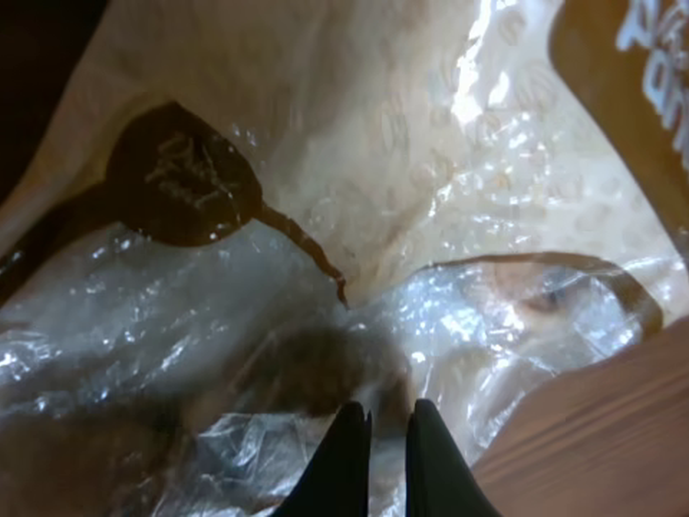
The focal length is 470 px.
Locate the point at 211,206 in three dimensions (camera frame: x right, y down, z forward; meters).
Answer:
(-0.025, -0.010, 0.089)

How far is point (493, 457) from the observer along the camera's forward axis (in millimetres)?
169

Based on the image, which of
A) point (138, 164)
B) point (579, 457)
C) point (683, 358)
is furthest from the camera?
point (579, 457)

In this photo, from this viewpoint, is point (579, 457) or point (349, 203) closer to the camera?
point (349, 203)

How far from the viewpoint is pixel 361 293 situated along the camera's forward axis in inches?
3.84

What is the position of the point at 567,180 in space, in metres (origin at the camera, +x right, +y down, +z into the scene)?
(0.051, -0.018, 0.103)

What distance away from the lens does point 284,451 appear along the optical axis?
0.103 m

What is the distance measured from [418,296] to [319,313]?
0.070ft

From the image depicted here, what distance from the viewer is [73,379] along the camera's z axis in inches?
3.76

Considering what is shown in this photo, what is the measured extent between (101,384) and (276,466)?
4.0 centimetres

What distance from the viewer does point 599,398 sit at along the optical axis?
0.545ft

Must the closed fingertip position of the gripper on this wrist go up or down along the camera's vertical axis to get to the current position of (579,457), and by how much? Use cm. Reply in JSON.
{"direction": "down", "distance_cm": 5.1}

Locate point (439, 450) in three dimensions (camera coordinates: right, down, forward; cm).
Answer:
(1.5, 2.9, 7.0)

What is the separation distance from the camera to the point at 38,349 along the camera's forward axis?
0.300ft

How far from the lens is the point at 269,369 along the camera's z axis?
0.100 metres

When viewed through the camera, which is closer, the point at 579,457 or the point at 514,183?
the point at 514,183

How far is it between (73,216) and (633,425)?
0.216 metres

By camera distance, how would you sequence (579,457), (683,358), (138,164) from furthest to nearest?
(579,457)
(683,358)
(138,164)

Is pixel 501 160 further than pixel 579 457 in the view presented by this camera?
No

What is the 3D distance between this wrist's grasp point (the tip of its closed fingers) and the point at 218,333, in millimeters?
38

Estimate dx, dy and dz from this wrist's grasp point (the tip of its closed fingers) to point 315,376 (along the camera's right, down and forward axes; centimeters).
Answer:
(-1.3, -0.9, 0.6)

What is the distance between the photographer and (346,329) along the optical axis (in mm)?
100

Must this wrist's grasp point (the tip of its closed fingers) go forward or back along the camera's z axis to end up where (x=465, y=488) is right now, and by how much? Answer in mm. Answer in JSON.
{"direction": "back", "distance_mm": 35}

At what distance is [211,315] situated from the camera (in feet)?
0.318

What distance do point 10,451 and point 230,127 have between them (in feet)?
0.257

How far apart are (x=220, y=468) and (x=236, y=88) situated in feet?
0.260

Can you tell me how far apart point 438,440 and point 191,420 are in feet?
0.183
